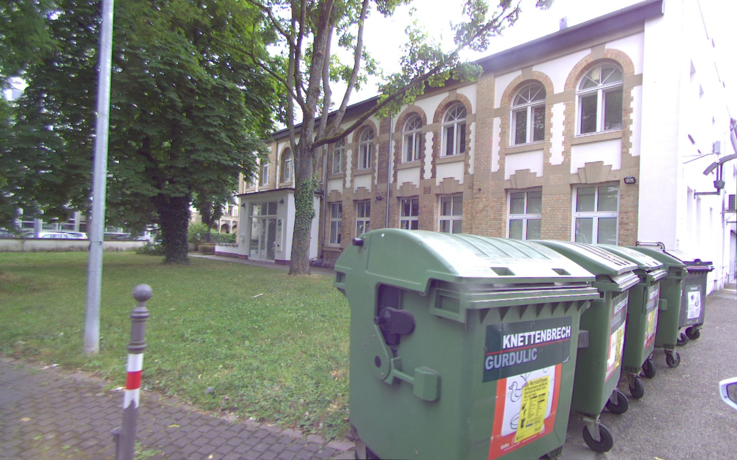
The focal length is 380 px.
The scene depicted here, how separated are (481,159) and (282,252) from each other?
35.2 feet

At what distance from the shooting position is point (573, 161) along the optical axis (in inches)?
448

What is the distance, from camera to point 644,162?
9.97m

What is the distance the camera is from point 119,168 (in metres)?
12.2

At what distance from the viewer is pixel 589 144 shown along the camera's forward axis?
11085 mm

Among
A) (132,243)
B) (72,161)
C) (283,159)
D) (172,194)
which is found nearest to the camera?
(72,161)

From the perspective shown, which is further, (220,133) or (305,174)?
(220,133)

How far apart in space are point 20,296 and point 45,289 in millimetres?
1137

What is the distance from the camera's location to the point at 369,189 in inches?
698

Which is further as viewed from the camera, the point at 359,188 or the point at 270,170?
the point at 270,170

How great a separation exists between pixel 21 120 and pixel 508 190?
16326 millimetres

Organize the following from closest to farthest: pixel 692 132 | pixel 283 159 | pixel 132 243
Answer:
pixel 692 132 < pixel 283 159 < pixel 132 243

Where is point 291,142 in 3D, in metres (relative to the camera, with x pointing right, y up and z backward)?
(-2.69, 2.92, -12.66)

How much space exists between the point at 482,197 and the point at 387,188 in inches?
187

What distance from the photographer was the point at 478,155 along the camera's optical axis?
13.5m

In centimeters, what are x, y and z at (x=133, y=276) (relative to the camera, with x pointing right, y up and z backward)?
(-579, -102, -922)

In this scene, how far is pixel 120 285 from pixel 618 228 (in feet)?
40.7

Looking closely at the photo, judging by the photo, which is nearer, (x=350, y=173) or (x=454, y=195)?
(x=454, y=195)

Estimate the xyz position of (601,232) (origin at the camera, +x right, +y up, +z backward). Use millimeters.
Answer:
(6921, 6, -11381)

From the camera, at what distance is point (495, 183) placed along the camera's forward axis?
13111 mm

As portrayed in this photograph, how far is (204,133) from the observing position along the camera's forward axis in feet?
45.4

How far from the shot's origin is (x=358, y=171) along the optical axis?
18.2m

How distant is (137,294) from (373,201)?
11.8 m
